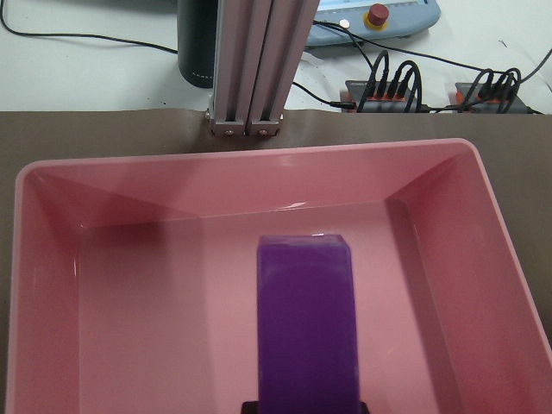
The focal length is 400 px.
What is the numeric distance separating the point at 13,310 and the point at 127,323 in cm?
10.9

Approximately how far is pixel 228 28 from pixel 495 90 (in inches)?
17.82

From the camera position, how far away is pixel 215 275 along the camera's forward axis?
1.115 ft

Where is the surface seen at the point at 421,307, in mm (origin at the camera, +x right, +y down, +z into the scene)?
(131, 89, 364)

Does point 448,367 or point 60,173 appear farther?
point 448,367

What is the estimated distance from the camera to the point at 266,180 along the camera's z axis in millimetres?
313

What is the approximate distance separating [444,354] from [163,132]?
32.5 cm

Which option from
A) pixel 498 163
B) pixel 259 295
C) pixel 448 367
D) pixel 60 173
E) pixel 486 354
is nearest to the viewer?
pixel 259 295

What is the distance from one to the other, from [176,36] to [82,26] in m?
0.123

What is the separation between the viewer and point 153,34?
0.551 meters

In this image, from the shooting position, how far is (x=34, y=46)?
0.511 meters

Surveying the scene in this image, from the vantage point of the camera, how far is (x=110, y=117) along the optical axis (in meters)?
0.376

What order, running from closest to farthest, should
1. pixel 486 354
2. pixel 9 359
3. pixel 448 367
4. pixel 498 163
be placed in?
pixel 9 359 → pixel 486 354 → pixel 448 367 → pixel 498 163

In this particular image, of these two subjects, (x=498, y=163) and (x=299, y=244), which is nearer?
(x=299, y=244)

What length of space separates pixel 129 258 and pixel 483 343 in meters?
0.292

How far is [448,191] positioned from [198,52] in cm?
32.1

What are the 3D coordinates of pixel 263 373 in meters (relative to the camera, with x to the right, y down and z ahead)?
(-0.004, 0.050, 0.124)

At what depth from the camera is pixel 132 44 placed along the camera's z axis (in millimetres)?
539

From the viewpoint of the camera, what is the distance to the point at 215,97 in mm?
339

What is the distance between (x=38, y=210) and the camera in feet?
0.840

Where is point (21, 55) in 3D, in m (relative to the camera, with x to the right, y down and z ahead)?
(-0.322, -0.194, 0.503)

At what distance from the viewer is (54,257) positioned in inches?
10.85

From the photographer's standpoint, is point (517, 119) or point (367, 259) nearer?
point (367, 259)
